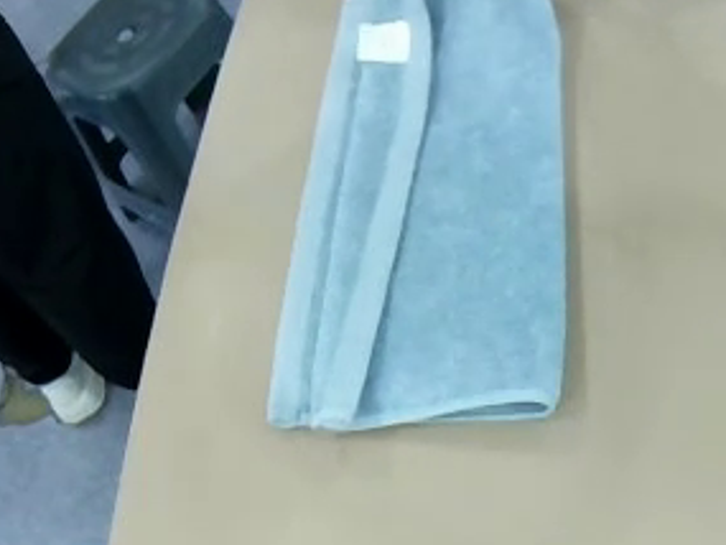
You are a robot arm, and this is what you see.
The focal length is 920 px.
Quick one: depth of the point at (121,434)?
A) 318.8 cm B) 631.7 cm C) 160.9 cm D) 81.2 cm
C
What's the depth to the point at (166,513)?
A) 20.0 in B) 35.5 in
A
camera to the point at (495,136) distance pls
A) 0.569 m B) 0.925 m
A
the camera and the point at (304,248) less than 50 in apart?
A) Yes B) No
A
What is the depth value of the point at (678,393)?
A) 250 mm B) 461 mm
B
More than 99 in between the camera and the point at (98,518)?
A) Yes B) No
B
